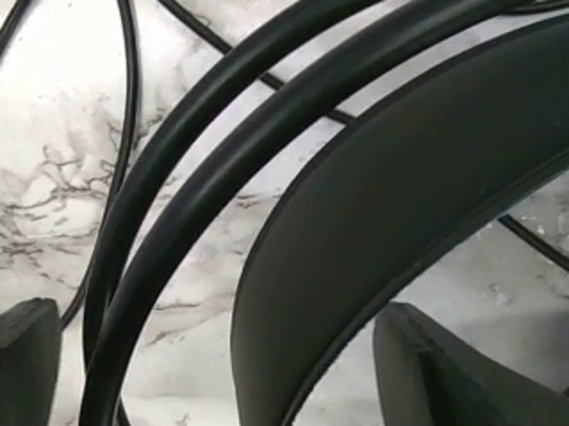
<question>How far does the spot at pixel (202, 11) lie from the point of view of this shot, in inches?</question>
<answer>It's roughly 8.7in from the lens.</answer>
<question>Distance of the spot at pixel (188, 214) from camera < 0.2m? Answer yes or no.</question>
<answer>yes</answer>
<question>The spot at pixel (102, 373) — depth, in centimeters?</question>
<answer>11.6cm.</answer>
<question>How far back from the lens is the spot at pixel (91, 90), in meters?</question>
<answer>I'd estimate 0.229m.</answer>
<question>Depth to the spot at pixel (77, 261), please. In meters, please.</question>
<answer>Approximately 0.245m.</answer>
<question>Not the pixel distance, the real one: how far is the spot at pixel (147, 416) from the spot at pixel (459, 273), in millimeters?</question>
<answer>Straight line: 125mm.</answer>
